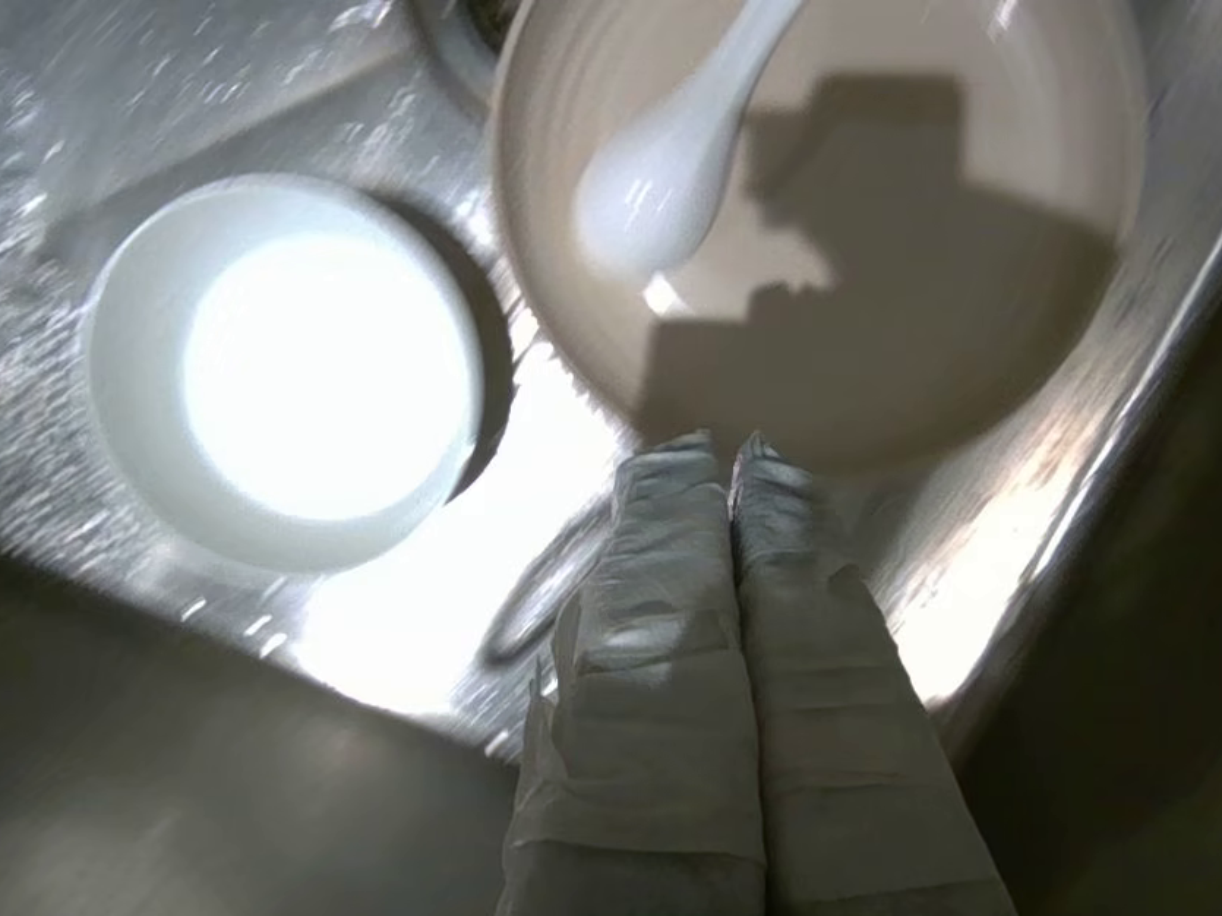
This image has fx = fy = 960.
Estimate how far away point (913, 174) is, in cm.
31.8
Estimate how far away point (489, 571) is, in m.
0.339
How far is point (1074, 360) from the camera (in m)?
0.328
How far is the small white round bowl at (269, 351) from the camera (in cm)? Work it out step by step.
Physical size ~ 12.8 cm
Edges: (153, 214), (416, 526)
Size in pixels = sqrt((416 - 153)**2 + (526 - 214)**2) = 408 px
Depth = focal length * physical size / size in pixels = 960 * 12.8 / 408 = 30.1 cm
